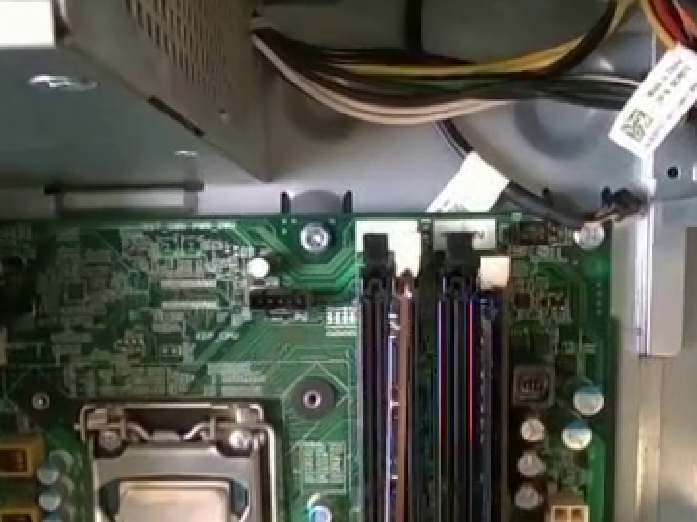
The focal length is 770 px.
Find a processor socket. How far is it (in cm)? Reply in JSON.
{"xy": [183, 470], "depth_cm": 20.8}
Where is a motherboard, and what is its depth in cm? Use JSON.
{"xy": [22, 447], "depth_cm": 20.5}
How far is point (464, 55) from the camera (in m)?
0.21
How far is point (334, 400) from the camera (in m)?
0.21
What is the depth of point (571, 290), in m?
0.20
